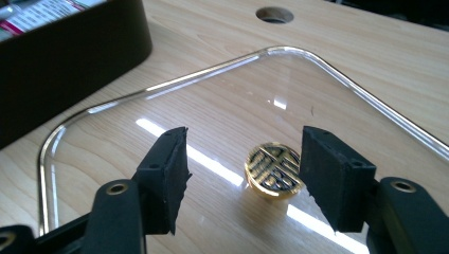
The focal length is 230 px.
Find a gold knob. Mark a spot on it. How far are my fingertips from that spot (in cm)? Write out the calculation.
Where the fingertips would meet: pixel (242, 140), depth ≈ 11.2 cm
Gold knob: pixel (272, 169), depth ≈ 12.2 cm
Forward = object depth - fingertip depth = 12.2 - 11.2 = 1.0 cm
Right of the fingertips ≈ 1.7 cm
Down from the fingertips ≈ 1.6 cm
Straight-line distance = √(forward² + right² + down²) = √(1.0² + 1.7² + 1.6²) = 2.5 cm
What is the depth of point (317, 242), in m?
0.126
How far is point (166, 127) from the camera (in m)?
0.177
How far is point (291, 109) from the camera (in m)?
0.191
